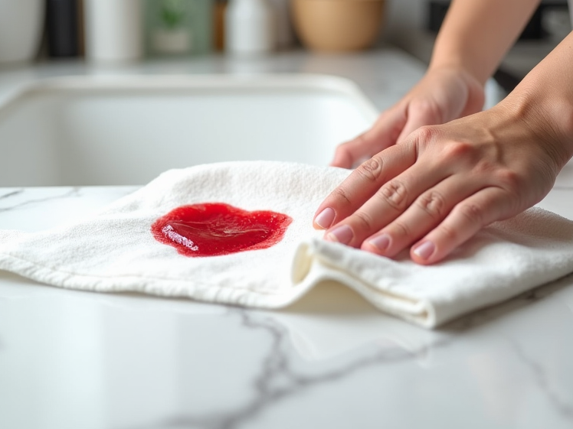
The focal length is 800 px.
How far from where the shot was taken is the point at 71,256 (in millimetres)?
570

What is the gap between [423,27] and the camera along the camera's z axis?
1.96m

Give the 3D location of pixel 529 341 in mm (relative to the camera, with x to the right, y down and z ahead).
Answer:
(146, 76, 482)

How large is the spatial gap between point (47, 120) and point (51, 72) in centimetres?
16

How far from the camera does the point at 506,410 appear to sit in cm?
41

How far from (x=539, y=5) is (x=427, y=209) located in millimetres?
1212

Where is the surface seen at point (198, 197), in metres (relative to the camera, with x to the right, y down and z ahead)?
(-0.08, -0.01, 0.69)

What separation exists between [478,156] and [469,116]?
0.05 m

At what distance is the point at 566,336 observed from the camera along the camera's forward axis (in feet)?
1.60

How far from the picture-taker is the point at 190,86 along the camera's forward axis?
139cm

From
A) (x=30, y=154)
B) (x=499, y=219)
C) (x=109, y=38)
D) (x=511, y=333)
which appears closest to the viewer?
(x=511, y=333)

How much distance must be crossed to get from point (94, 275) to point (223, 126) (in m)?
0.86

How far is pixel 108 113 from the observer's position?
1.38m

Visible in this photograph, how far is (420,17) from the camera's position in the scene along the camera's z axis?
1.98 m

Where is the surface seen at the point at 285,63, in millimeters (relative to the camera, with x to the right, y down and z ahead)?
(-2, -300, 1585)

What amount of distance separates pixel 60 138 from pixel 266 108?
0.36 meters

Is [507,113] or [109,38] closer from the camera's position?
[507,113]

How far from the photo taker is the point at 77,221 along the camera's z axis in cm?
62

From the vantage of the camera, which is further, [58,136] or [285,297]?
[58,136]

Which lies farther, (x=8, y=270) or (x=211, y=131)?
(x=211, y=131)

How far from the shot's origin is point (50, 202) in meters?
0.75

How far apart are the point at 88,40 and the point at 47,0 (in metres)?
0.11

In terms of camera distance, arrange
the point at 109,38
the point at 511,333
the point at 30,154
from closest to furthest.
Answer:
1. the point at 511,333
2. the point at 30,154
3. the point at 109,38
